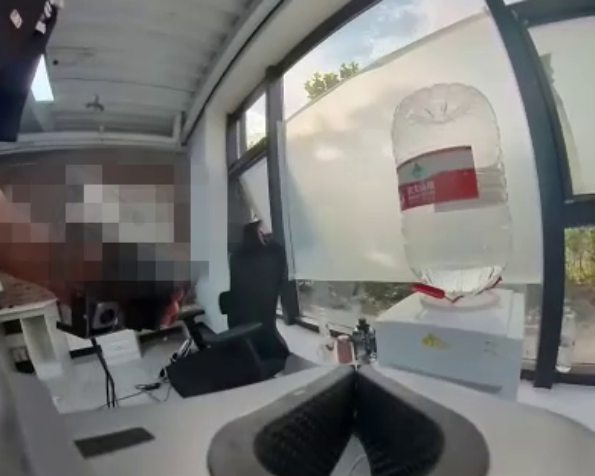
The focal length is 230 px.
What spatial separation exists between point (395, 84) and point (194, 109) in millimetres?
2452

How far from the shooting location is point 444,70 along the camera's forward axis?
2.708ft

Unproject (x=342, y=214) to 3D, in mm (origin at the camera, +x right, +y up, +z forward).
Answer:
(273, 149, 1414)

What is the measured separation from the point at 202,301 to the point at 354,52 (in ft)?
9.362

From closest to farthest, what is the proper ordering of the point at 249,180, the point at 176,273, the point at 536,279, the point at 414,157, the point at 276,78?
1. the point at 176,273
2. the point at 414,157
3. the point at 536,279
4. the point at 276,78
5. the point at 249,180

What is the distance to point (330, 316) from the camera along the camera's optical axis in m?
1.563

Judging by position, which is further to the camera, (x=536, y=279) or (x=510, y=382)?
(x=536, y=279)

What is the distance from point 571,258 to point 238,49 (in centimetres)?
261.7

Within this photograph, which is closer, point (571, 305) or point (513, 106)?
point (571, 305)

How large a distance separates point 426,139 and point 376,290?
1005 millimetres

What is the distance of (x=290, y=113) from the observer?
1.800 meters

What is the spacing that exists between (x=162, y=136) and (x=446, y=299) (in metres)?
3.607

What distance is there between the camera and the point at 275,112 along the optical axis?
6.156 ft

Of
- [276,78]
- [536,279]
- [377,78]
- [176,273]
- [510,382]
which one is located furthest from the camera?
[276,78]

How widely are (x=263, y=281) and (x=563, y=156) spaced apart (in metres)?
1.440

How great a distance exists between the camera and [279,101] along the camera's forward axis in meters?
1.889

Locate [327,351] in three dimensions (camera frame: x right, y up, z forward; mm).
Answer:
(138, -608, 1153)

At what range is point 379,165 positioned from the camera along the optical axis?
3.854ft

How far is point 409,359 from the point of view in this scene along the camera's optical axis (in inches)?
15.10

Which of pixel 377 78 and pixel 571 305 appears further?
pixel 377 78

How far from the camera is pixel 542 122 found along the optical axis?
18.50 inches

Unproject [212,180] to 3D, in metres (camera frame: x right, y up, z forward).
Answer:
(-0.936, 0.619, 2.556)

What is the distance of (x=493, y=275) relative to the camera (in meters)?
0.342
